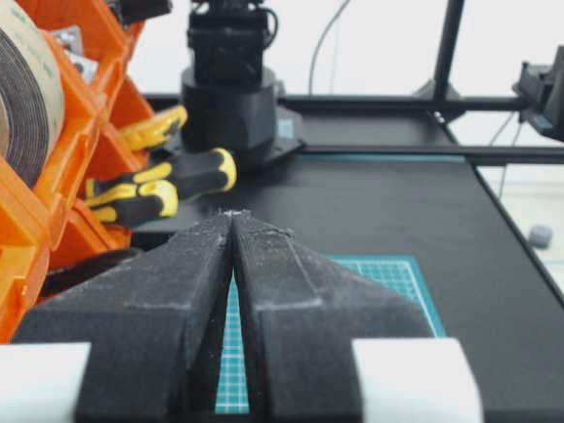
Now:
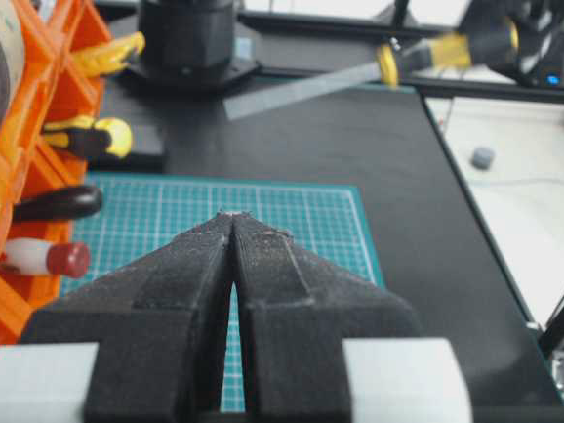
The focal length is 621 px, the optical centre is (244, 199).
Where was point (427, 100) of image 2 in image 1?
[479, 169]
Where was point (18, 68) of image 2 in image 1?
[57, 116]
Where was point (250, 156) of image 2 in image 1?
[299, 232]
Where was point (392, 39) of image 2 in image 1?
[436, 113]
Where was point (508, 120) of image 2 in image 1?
[562, 197]
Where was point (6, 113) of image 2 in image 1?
[45, 163]
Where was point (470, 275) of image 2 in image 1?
[549, 345]
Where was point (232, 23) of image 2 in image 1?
[273, 105]
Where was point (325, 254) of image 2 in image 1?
hidden
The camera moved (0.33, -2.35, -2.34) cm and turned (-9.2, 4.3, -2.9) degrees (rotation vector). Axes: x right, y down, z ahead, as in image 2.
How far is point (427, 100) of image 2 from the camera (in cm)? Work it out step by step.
Same point in image 1: (479, 169)
Lens distortion: small
With the camera's turn undone = (479, 169) rotated by (9.2, -4.3, 2.9) degrees = (435, 80)
Parallax in y = 80 - 100 = -20 px
Pixels from centre = 80 - 199 = -119 px
Depth = (focal length · move down - pixels from centre · move ahead) / parallax = (621 · (-2.35) - (-119) · (-2.34)) / (-20) = (-1459.35 - 278.46) / (-20) = -1737.81 / (-20) = 86.9 cm
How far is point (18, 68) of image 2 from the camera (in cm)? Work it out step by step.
Same point in image 1: (57, 116)
Lens distortion: small
With the camera's turn undone = (57, 116) rotated by (9.2, -4.3, 2.9) degrees = (4, -4)
Parallax in y = -4 - 68 = -72 px
Pixels from centre = -4 - 199 = -203 px
Depth = (focal length · move down - pixels from centre · move ahead) / parallax = (621 · (-2.35) - (-203) · (-2.34)) / (-72) = (-1459.35 - 475.02) / (-72) = -1934.37 / (-72) = 26.9 cm
